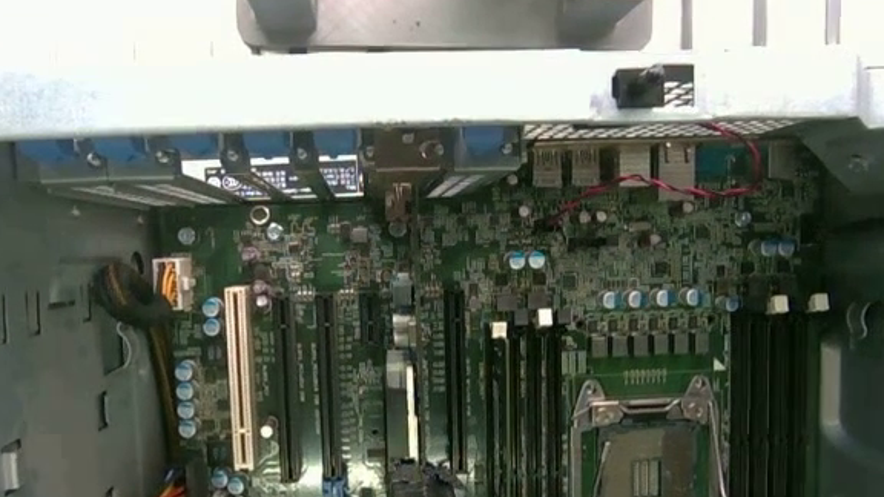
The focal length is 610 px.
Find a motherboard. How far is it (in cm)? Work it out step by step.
Location: (524, 339)
Opposite edges: (177, 364), (748, 360)
Apparent size = sqrt((748 - 177)^2 + (364 - 360)^2) = 571 px
True size ≈ 27.9 cm
Distance from the camera = focal length * true size / apparent size = 610 * 27.9 / 571 = 29.8 cm
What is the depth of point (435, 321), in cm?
29.3
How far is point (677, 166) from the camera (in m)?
0.263
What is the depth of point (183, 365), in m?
0.284
